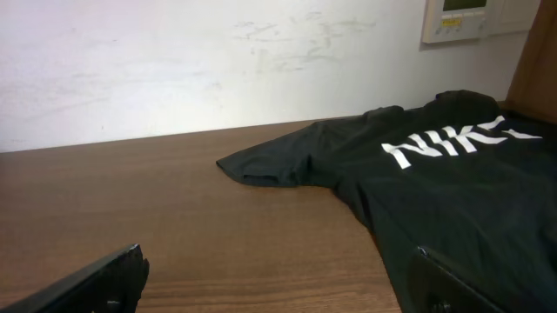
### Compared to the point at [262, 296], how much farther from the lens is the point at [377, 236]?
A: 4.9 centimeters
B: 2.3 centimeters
A: 4.9 centimeters

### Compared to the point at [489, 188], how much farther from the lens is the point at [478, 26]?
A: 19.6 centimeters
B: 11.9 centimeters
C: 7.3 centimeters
A: 19.6 centimeters

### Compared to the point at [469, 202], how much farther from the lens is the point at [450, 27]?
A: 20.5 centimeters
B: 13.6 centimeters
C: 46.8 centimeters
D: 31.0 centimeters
A: 20.5 centimeters

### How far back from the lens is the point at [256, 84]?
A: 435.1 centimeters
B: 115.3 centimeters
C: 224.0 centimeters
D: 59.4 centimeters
D: 59.4 centimeters

